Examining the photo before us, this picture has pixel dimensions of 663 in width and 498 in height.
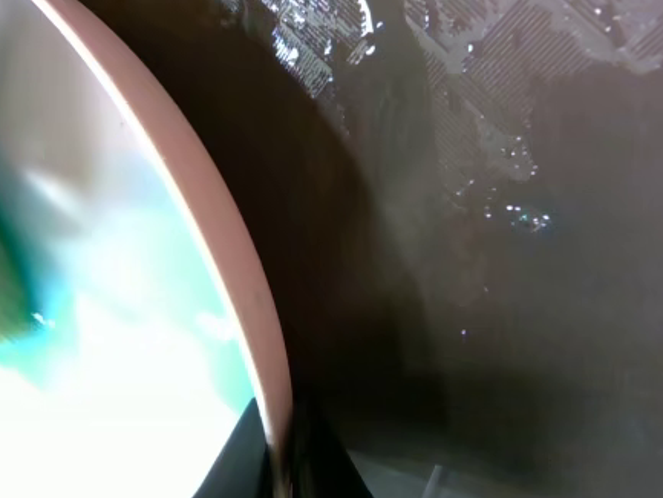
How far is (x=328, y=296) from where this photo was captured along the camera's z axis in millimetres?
87

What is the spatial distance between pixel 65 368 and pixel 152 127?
0.288ft

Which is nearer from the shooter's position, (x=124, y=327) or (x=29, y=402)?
(x=124, y=327)

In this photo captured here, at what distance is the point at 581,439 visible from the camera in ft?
0.248

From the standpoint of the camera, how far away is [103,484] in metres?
0.135

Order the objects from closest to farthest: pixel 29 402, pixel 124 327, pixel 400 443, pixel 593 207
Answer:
pixel 593 207 → pixel 400 443 → pixel 124 327 → pixel 29 402

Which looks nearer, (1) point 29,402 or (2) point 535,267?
(2) point 535,267

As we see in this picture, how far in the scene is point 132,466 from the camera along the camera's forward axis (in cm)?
12.7

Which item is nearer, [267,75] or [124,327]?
[267,75]

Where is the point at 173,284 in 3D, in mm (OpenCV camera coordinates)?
(-32, 7, 99)

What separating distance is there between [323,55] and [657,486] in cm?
7.7

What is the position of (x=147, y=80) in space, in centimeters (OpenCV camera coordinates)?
(-3.2, -2.9, 8.2)

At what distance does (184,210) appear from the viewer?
0.074m

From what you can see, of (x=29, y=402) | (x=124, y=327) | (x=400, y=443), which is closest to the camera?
(x=400, y=443)

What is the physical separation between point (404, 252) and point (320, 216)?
15 mm

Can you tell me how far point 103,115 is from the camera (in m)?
0.092

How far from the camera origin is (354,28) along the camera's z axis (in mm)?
71

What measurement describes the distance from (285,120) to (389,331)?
0.039 meters

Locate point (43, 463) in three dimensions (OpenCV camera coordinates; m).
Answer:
(-0.089, 0.066, 0.146)

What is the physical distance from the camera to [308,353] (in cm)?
9.3

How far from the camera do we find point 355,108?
0.074 meters

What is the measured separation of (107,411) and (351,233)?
0.089 meters
